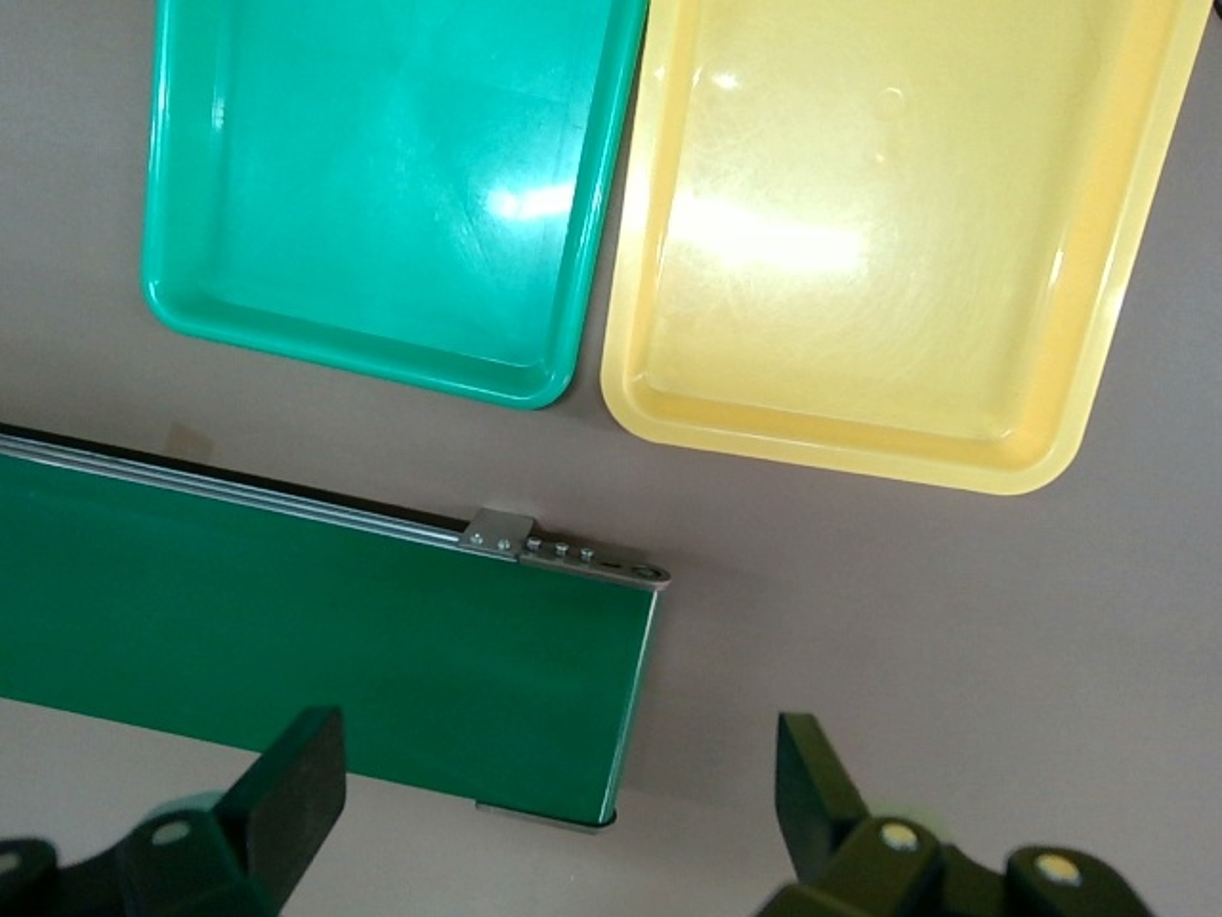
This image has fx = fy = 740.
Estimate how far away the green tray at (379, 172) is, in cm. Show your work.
Physical size ≈ 25.2 cm
Edges: (149, 180), (603, 205)
Apparent size = sqrt((603 - 149)^2 + (205 - 180)^2) = 455 px
Distance = focal length * physical size / apparent size = 740 * 25.2 / 455 = 41.0 cm
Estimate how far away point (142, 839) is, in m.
0.103
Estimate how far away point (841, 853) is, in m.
0.102
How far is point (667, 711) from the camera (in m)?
0.481
